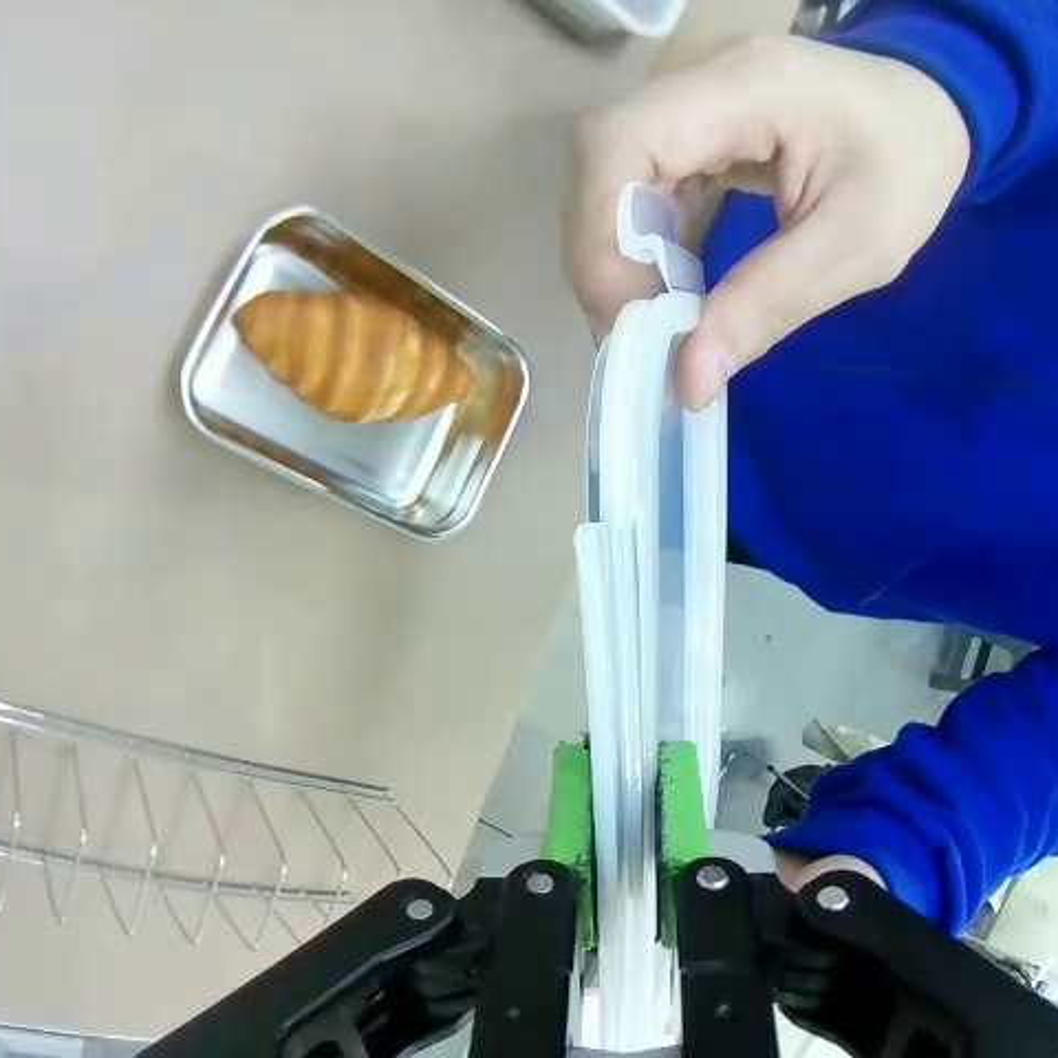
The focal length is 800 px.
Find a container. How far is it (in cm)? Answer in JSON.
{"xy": [413, 474], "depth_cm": 49.0}
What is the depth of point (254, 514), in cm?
43.2
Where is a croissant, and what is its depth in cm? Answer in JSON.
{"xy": [355, 353], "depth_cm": 41.6}
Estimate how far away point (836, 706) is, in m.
2.597
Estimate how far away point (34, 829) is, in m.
0.372
